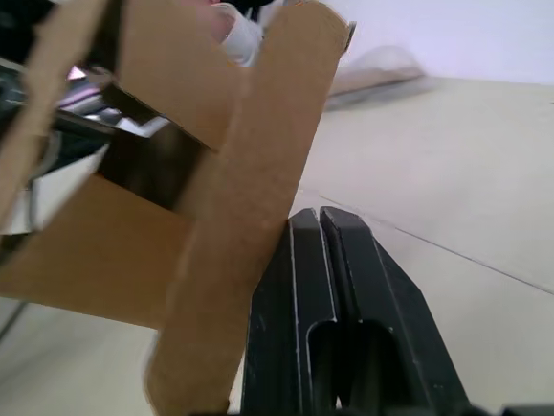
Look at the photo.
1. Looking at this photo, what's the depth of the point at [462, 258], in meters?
Close to 0.269 meters.
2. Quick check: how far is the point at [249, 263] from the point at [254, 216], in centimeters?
That's roughly 1.0 centimeters.
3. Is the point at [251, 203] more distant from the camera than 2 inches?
yes
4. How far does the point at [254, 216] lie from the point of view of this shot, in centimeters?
8.1 centimeters or so.
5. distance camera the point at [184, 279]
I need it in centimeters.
It's 7.3 centimeters away.
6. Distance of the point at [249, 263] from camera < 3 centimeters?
no
